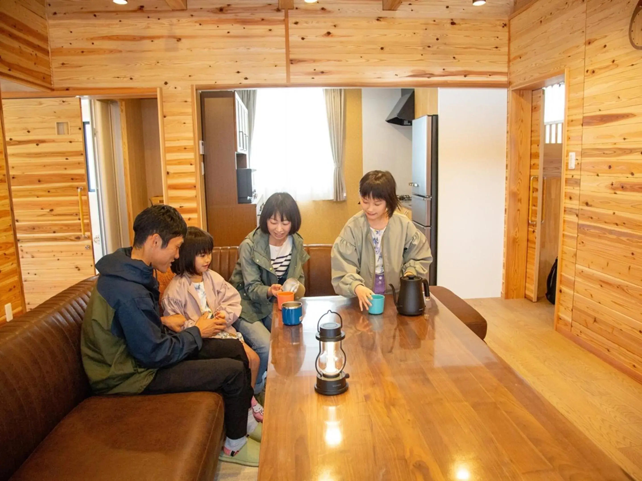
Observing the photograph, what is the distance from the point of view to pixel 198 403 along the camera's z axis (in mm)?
1896

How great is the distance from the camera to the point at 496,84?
446 centimetres

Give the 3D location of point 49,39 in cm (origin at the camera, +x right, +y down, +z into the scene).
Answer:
(-233, -173, 411)

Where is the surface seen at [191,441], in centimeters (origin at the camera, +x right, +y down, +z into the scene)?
(-45, 69, 165)

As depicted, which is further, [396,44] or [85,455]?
[396,44]

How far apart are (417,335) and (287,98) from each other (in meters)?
5.69

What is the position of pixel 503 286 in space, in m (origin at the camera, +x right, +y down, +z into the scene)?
(1.83, 0.47, 4.82)

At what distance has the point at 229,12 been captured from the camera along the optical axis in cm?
414

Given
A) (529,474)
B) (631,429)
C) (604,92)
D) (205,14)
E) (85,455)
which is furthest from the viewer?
(205,14)

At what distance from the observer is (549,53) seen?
152 inches

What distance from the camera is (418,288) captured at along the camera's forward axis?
2.07m

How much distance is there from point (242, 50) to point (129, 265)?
2.92 meters

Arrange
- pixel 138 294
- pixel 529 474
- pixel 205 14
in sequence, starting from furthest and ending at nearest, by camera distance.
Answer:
pixel 205 14 → pixel 138 294 → pixel 529 474

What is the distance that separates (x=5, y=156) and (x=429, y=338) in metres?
3.26

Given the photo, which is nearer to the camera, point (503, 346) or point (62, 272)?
point (503, 346)

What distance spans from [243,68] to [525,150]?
2742mm

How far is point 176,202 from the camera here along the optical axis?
436 cm

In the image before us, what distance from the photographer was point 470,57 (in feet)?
14.4

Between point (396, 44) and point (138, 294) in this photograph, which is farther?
point (396, 44)

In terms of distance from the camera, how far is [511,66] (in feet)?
14.5

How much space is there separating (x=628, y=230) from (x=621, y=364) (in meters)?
0.87

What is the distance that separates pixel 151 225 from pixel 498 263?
12.5ft

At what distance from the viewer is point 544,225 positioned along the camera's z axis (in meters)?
4.73
